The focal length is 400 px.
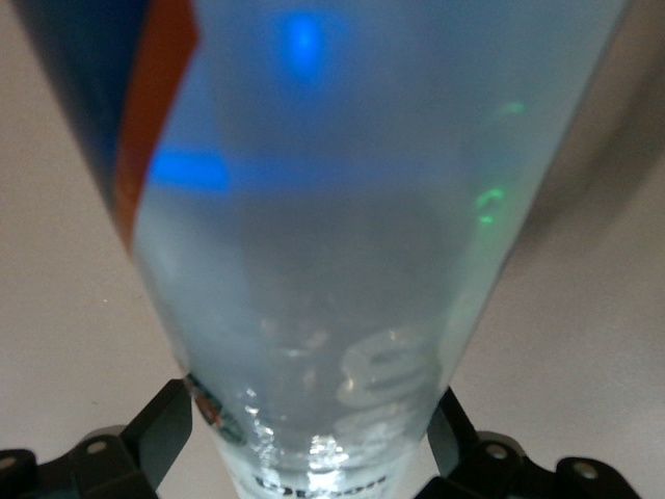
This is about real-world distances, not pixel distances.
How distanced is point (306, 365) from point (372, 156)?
0.072 metres

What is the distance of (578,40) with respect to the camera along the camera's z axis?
0.301ft

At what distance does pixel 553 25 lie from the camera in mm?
90

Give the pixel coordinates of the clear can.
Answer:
(312, 260)

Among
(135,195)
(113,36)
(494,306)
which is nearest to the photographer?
(113,36)

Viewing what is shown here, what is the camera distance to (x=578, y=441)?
0.244 m

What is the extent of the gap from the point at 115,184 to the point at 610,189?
0.494 feet

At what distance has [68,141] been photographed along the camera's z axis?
0.389ft

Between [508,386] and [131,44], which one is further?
[508,386]

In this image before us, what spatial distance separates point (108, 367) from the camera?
0.712ft

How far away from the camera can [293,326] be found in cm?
13.2

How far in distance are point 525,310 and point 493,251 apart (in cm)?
3.7

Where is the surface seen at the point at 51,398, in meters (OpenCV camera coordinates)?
(-0.179, 0.091, 0.252)

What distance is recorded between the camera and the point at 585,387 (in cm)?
19.8

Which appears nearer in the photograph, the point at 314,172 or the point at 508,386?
the point at 314,172

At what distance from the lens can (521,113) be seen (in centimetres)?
10.6

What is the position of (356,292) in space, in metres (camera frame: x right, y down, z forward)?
(0.007, 0.013, 0.134)

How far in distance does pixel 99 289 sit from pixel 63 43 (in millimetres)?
102
